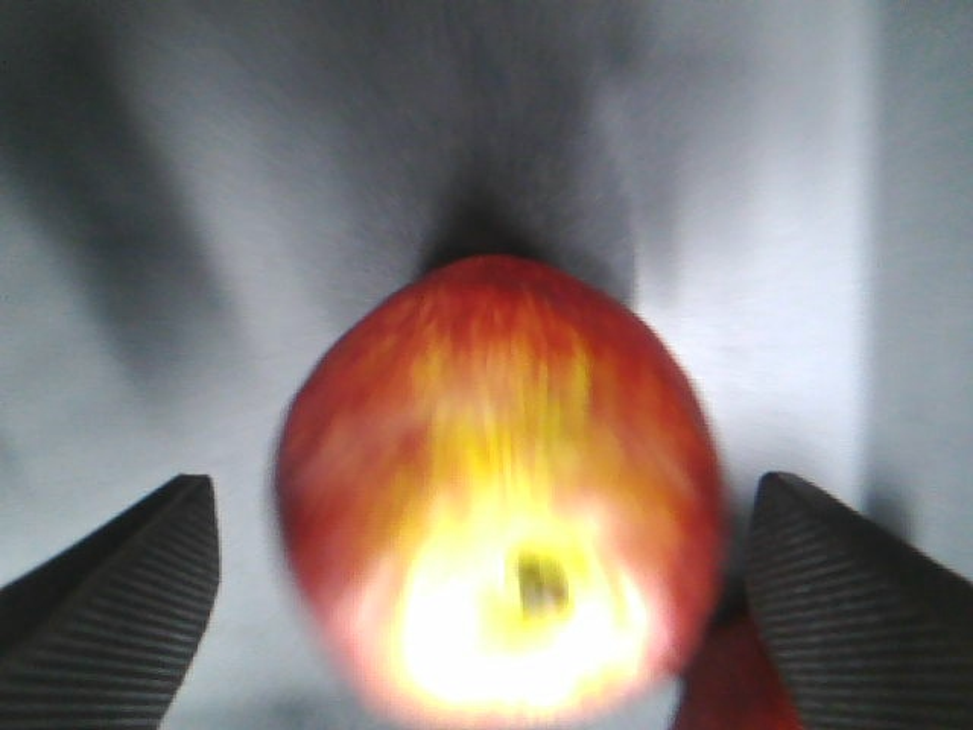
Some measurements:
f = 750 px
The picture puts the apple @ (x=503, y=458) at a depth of 96 millimeters.
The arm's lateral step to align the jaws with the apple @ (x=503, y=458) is 2 millimeters to the right.
